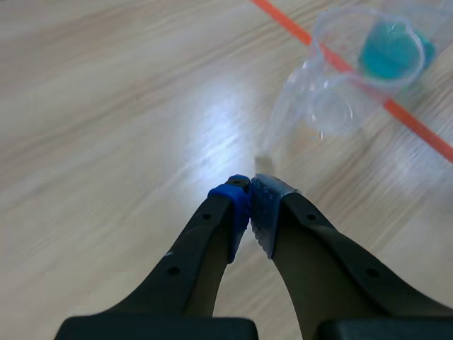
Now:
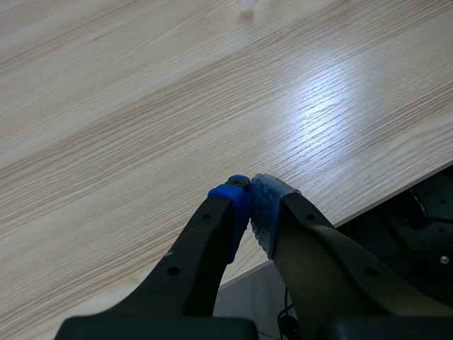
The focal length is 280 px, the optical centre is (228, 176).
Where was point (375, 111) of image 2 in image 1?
hidden
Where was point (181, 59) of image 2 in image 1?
hidden
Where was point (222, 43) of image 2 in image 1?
hidden
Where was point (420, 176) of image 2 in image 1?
out of view
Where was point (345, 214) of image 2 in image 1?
out of view
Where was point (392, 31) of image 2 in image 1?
[408, 203]
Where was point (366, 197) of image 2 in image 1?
out of view
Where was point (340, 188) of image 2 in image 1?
out of view
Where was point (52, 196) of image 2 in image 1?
out of view
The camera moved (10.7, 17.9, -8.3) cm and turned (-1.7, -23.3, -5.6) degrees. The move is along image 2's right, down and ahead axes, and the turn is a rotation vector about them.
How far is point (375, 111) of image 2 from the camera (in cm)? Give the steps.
Match in image 1: hidden, so can't triangulate
Depth by eye ~ 22.7 cm
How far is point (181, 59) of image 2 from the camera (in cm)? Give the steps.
Match in image 1: hidden, so can't triangulate
Depth by eye ~ 30.3 cm
